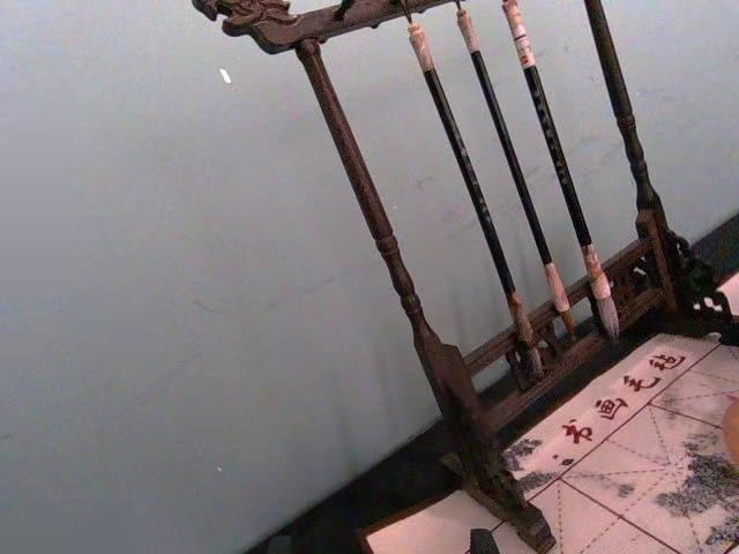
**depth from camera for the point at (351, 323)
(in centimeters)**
40.0 cm.

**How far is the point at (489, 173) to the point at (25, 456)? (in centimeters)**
43.8 cm.

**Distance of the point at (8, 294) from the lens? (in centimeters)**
30.9 cm.

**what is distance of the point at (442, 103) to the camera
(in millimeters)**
271 mm.

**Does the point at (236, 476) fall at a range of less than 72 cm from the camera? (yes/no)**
Yes.

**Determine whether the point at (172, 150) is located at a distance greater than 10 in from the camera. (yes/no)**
Yes.

